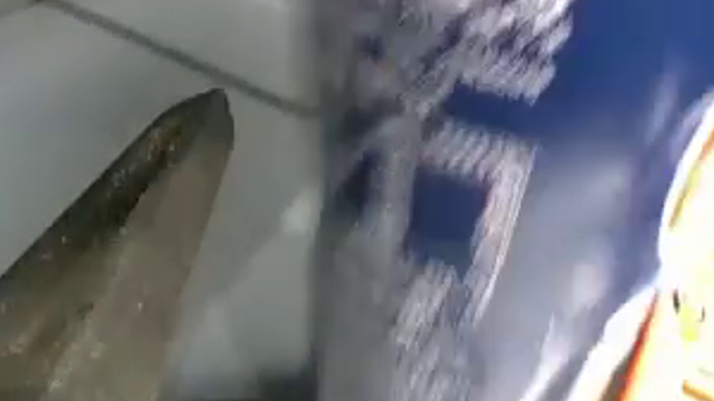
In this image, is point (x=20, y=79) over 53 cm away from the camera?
No

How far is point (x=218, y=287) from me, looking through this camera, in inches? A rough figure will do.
~10 in

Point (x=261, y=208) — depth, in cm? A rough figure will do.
~27 cm

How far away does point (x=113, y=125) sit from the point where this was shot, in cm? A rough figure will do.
~30 cm

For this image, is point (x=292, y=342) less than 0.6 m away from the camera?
Yes

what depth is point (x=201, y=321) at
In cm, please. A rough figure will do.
~25 cm

